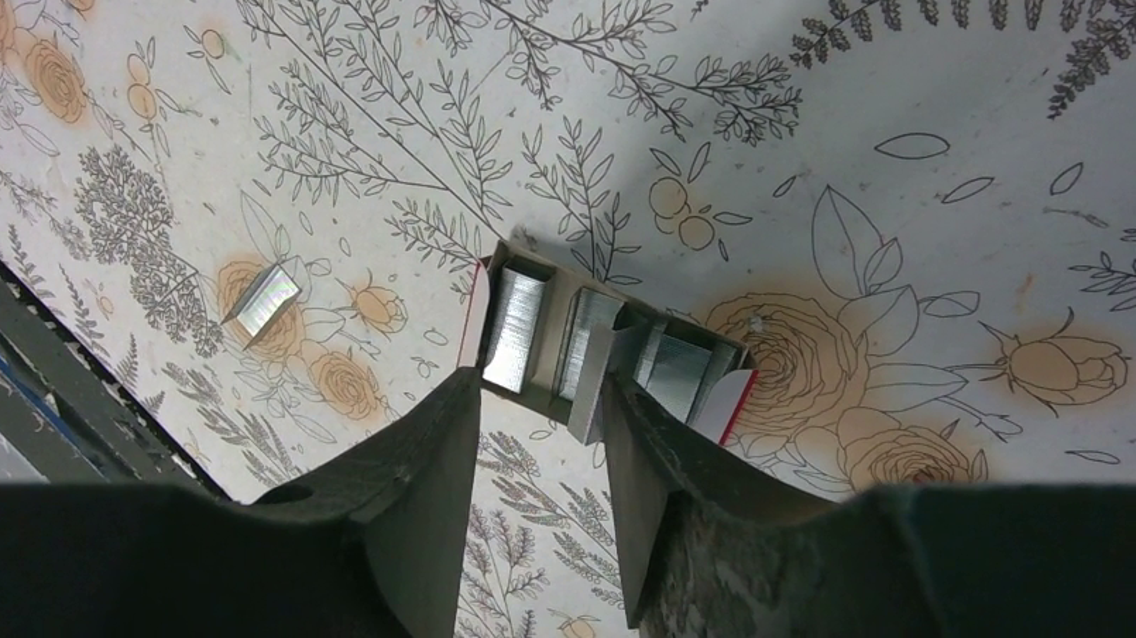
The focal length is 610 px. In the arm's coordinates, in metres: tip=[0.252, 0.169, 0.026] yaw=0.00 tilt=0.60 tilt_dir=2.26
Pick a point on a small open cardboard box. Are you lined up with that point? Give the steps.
Small open cardboard box: at (569, 277)
Spot straight below the gripper: (558, 360)
Error right in the image ≈ 0.000 m
Error up in the image ≈ 0.021 m
Image right, in the arm's axes = (cos(yaw), sin(yaw)) = (cos(0.00), sin(0.00)) = (1.000, 0.000)
Image up, in the arm's axes = (-sin(yaw), cos(yaw)) = (0.000, 1.000)
Move = error right × image right + error up × image up = 0.000 × (1.000, 0.000) + 0.021 × (0.000, 1.000) = (0.000, 0.021) m
Target = tip + move = (0.252, 0.169) + (0.000, 0.021) = (0.252, 0.190) m
Distance to move = √(0.000² + 0.021²) = 0.021 m
Lined up (within 0.02 m)? 0.021 ≥ 0.02, so no
